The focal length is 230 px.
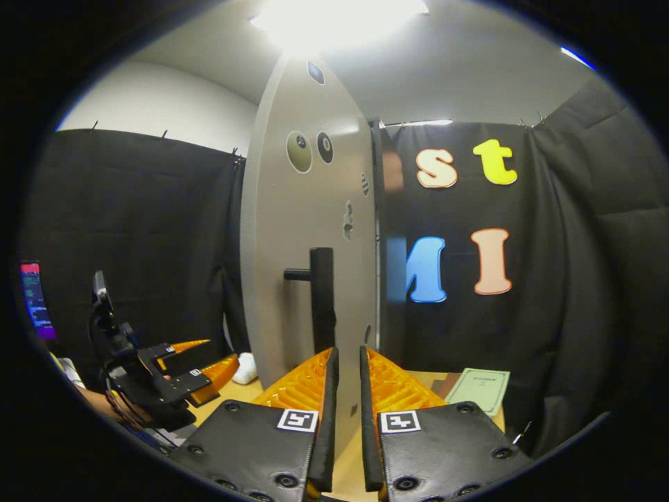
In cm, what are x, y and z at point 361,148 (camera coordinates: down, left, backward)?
(-22.1, -4.7, -37.8)

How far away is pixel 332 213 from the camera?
9.86 inches

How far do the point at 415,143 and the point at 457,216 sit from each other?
491 millimetres

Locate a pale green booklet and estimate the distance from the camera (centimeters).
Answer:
(479, 387), 46.1 centimeters

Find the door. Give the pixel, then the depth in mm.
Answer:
(309, 230), 199 mm

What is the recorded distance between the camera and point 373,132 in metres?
0.469

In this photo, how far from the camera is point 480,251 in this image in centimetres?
78.4

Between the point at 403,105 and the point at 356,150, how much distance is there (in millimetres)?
1073

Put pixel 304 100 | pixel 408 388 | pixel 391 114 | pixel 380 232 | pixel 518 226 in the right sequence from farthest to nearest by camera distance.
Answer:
pixel 391 114 > pixel 518 226 > pixel 380 232 > pixel 304 100 > pixel 408 388

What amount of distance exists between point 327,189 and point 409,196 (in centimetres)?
81.1

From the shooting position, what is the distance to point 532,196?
66.6 centimetres

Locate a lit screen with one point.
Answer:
(33, 299)

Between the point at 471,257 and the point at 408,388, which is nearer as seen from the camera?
the point at 408,388

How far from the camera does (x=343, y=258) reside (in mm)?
283

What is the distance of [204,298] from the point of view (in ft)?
2.855

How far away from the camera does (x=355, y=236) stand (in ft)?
1.075

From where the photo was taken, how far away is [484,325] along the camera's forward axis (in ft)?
2.434

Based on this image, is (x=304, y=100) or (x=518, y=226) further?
(x=518, y=226)

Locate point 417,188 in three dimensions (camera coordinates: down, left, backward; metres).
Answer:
(-0.327, -0.373, -0.931)

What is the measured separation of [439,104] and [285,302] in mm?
1397
